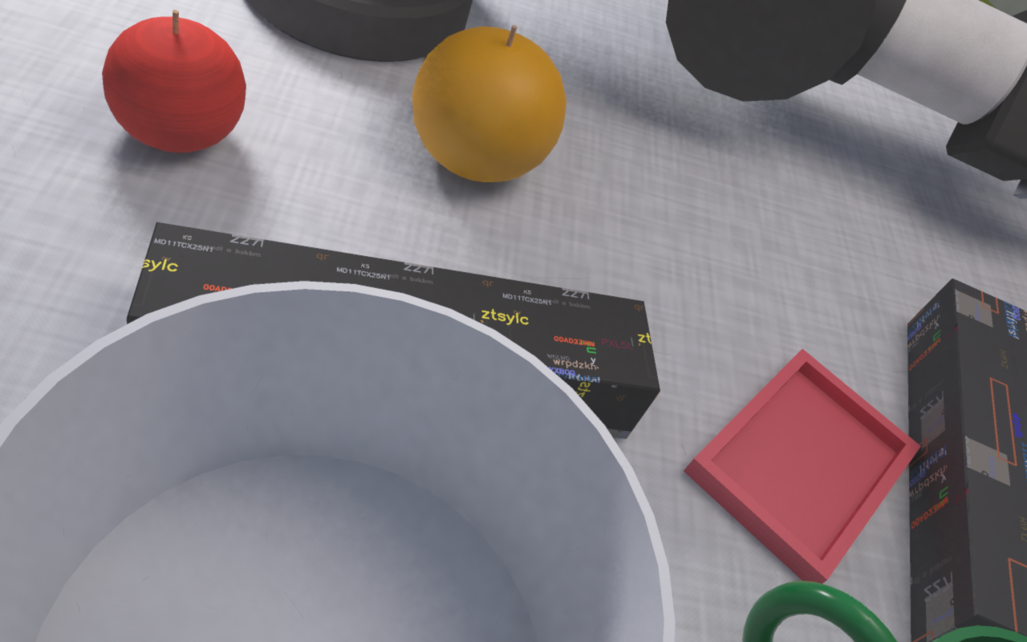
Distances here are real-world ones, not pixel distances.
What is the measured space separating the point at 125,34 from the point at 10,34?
0.313 feet

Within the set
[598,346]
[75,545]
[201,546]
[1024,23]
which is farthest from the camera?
[1024,23]

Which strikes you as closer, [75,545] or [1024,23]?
[75,545]

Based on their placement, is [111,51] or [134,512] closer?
[134,512]

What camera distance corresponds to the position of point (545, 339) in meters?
0.346

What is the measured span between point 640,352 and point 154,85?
0.756ft

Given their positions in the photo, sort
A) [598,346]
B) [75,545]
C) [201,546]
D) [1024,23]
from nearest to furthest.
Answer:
[75,545] < [201,546] < [598,346] < [1024,23]

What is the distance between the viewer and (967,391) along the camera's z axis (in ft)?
1.299

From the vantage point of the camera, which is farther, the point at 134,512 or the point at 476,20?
the point at 476,20

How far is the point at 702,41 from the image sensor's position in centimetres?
47.8

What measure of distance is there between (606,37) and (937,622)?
15.95 inches

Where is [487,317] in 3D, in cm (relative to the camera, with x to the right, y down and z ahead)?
(-1.0, -0.1, 34.5)

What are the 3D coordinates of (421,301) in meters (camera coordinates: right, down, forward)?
(-0.028, -0.006, 0.264)

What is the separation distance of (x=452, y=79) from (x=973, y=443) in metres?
0.280

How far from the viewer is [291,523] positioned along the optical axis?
30.4cm

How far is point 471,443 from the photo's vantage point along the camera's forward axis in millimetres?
298

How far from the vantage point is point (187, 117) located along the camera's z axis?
374 mm

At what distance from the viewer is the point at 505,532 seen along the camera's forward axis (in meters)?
0.309

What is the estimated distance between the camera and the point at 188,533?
292mm

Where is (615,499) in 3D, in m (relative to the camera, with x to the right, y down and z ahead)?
(0.029, 0.051, 0.250)

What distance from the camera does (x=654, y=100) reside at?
55.0 centimetres

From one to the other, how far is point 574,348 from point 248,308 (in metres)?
0.139

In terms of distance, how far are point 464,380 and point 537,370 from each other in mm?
31
